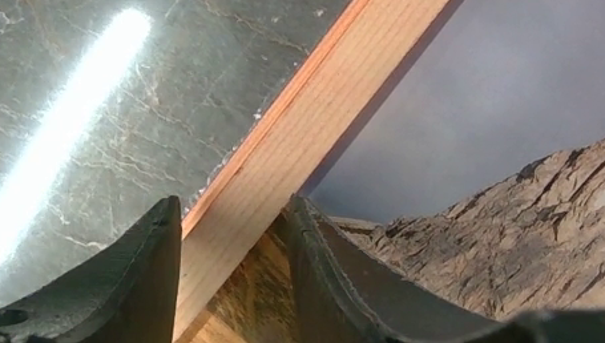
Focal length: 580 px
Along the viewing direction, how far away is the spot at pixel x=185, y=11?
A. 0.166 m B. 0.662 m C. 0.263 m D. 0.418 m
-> A
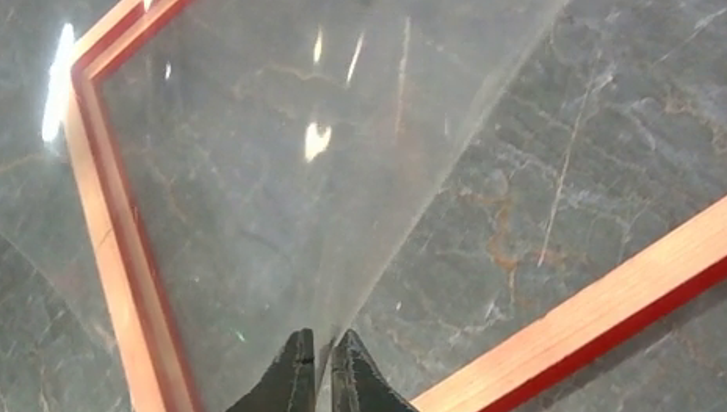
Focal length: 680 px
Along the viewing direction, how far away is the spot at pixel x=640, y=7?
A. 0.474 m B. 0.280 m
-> B
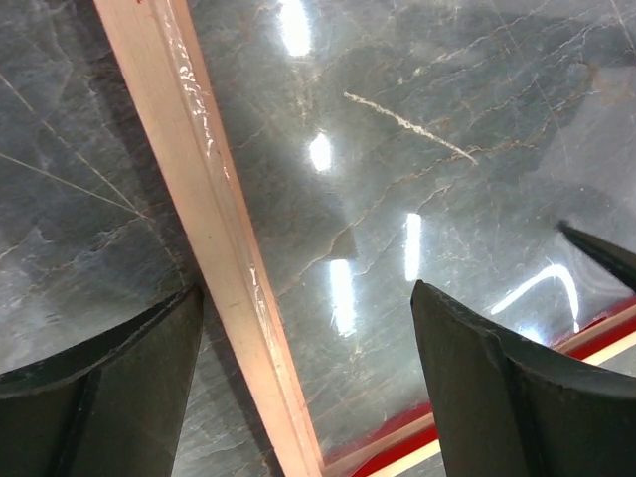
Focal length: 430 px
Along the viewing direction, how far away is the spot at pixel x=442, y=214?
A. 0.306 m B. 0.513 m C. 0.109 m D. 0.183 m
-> D
